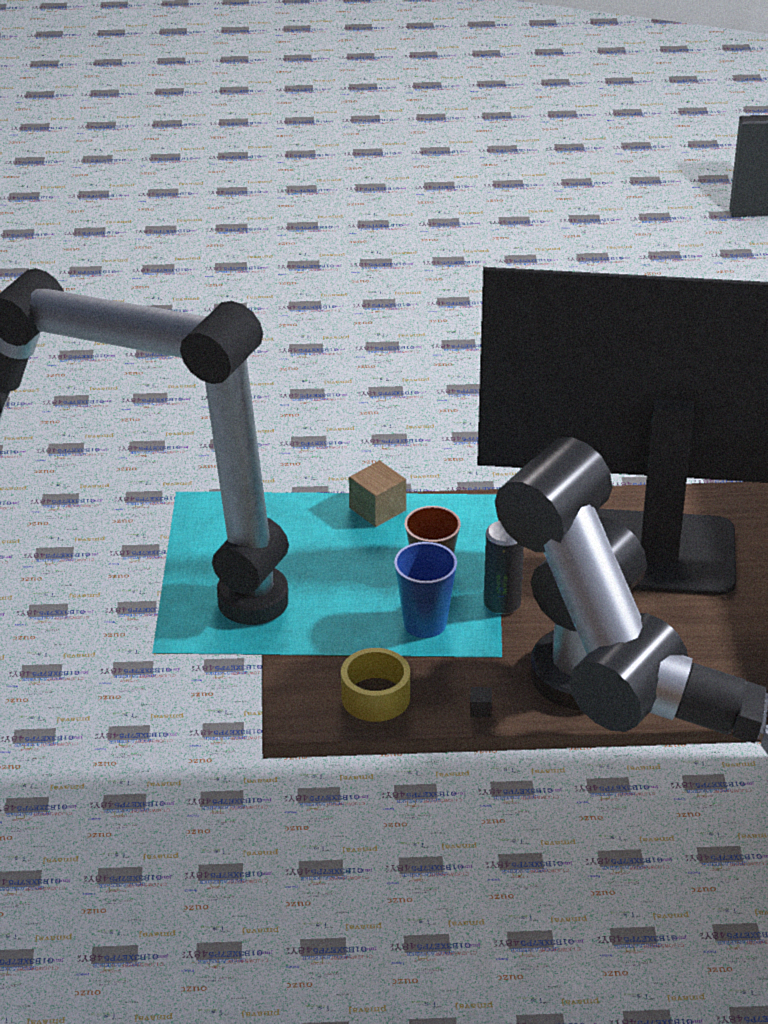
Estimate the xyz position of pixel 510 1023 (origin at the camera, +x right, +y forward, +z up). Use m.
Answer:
(0.189, 3.333, -0.764)

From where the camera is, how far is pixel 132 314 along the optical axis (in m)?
2.931

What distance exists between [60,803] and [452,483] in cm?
107.6

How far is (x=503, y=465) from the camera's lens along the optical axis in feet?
10.346

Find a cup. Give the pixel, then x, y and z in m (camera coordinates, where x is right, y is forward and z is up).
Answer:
(425, 587), at (0.056, 3.016, -0.102)

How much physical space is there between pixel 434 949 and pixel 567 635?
2.404 feet

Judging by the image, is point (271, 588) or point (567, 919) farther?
point (567, 919)

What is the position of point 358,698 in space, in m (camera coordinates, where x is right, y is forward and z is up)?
(-0.034, 2.948, -0.246)

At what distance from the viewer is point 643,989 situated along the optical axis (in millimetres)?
3381

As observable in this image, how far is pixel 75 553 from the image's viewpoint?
13.696ft

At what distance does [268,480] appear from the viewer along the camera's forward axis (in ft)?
14.247

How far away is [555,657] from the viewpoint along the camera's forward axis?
299.2 centimetres

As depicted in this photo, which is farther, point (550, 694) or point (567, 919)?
point (567, 919)

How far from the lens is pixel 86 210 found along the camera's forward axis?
16.777 ft

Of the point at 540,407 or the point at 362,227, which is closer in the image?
the point at 540,407

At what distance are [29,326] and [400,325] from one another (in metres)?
1.809

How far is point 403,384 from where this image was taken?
4.586 m

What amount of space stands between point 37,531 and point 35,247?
100.1cm
